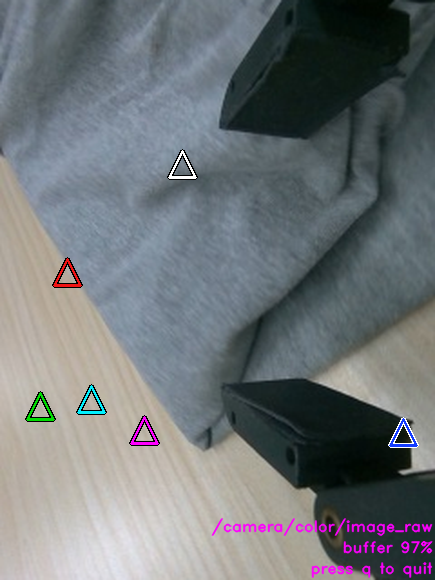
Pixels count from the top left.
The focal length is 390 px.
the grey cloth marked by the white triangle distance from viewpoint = 15.6 cm.
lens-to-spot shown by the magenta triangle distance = 19.0 cm.
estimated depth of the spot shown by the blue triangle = 6.6 cm.
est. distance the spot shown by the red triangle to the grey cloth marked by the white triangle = 12.0 cm.
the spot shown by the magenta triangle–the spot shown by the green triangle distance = 9.0 cm.
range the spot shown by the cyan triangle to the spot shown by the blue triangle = 18.3 cm.
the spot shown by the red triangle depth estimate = 24.0 cm.
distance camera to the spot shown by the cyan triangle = 21.5 cm.
